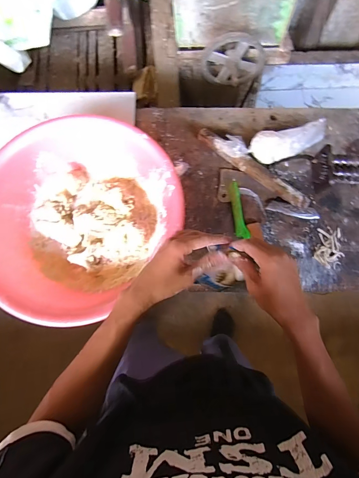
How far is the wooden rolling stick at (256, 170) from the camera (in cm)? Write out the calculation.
Endpoints: (204, 128), (307, 207)
Actual size ≈ 31.2 cm
Apparent size = √((307 − 204)² + (207 − 128)²) = 130 px
Focal length ≈ 290 px
Depth = focal length × actual size ÷ apparent size = 290 × 31.2 ÷ 130 = 69.6 cm
